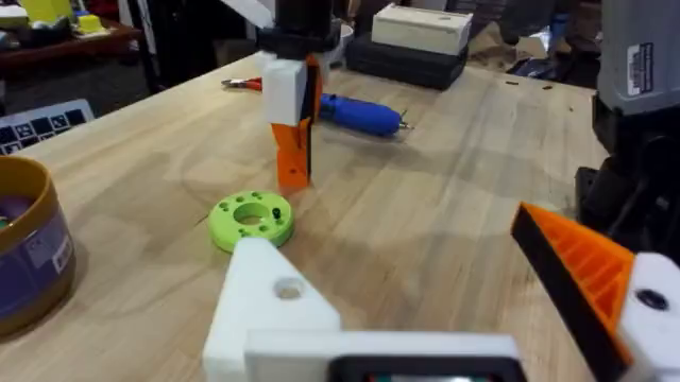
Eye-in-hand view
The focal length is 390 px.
So how far away from us is the empty holder at pixel <225, 226> in this picture? Report lengths in inches. Answer in JSON.
Answer:
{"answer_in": 15.4}
In three-dimensional space, how far apart are the spot at <362, 189> and the spot at <521, 117>? Report lengths in inches. Answer in JSON.
Answer:
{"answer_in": 15.1}
How far does the camera sit from the spot at <389, 113>? Report lengths in inches. Answer in JSON.
Answer:
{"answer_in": 23.0}
